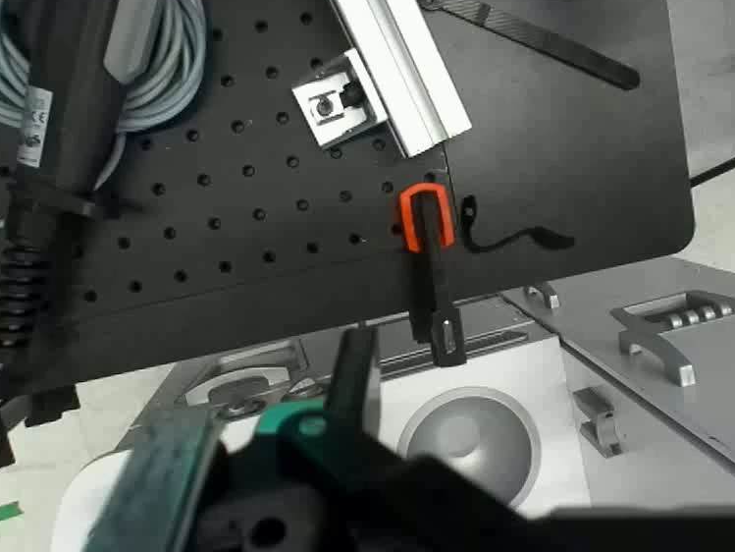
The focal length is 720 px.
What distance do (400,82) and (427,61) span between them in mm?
19

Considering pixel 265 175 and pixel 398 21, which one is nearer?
pixel 398 21

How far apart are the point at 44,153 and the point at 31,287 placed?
0.237 ft

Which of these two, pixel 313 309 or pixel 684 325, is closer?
pixel 313 309

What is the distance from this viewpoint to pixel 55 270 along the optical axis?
0.43 meters

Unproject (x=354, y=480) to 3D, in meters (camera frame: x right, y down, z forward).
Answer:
(-0.002, 0.029, 0.102)

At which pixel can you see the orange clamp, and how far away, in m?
(429, 219), 0.424 m

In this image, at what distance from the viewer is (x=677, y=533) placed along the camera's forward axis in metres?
0.09

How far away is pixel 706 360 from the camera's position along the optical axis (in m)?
0.59

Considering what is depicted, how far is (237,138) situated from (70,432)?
3.058 feet

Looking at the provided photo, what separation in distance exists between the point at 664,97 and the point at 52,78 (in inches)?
13.66

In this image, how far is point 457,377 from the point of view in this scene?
2.482 ft

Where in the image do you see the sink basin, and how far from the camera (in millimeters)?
(468,439), 804 millimeters

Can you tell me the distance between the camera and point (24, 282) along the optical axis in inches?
15.59

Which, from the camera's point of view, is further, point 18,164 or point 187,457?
point 18,164

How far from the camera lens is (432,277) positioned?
41.7 centimetres

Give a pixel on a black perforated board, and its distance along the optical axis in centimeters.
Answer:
[252, 219], 43.3 centimeters

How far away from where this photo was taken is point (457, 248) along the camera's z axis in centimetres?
45.0

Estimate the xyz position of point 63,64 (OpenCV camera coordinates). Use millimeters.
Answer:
(-143, -101, 363)

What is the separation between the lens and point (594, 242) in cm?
45.2
